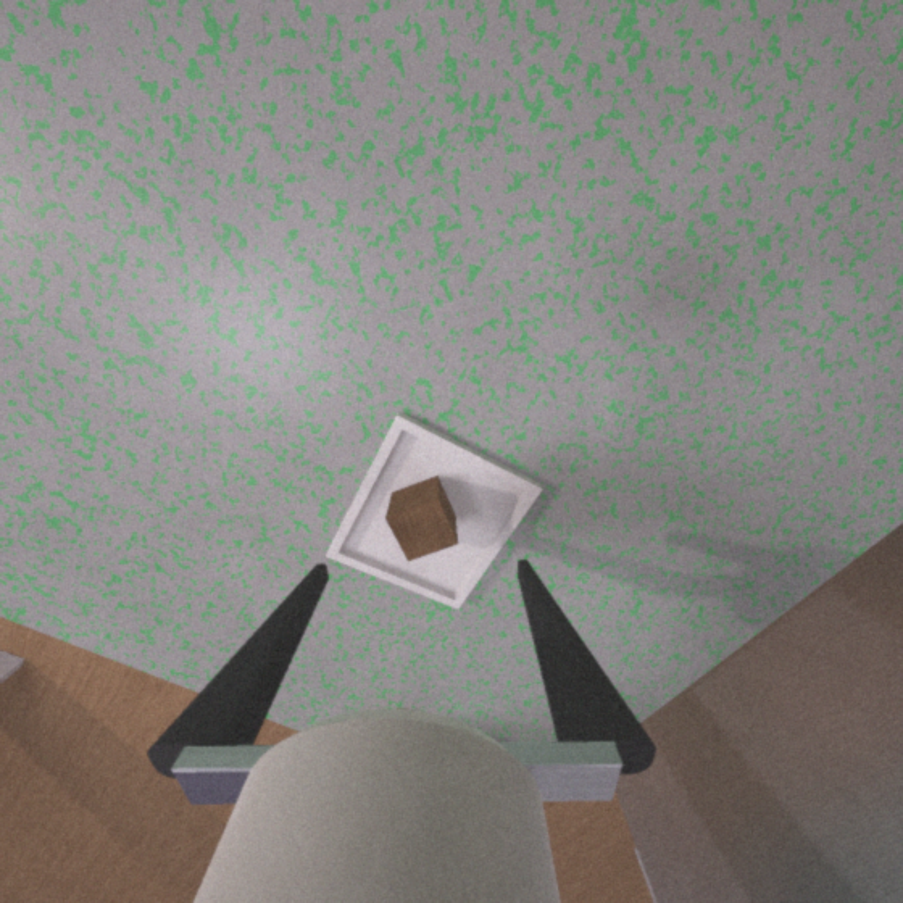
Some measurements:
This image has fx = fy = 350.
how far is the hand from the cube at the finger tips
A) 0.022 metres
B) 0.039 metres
B
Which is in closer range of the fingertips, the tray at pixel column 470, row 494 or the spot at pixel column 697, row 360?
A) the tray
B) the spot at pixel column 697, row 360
A
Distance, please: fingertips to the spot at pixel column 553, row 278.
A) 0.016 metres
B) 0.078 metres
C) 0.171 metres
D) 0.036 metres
C
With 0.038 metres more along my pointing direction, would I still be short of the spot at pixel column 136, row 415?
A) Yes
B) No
A
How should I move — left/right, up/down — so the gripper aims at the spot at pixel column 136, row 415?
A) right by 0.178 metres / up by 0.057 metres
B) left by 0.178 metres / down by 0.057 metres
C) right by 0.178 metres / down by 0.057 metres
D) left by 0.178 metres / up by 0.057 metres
D
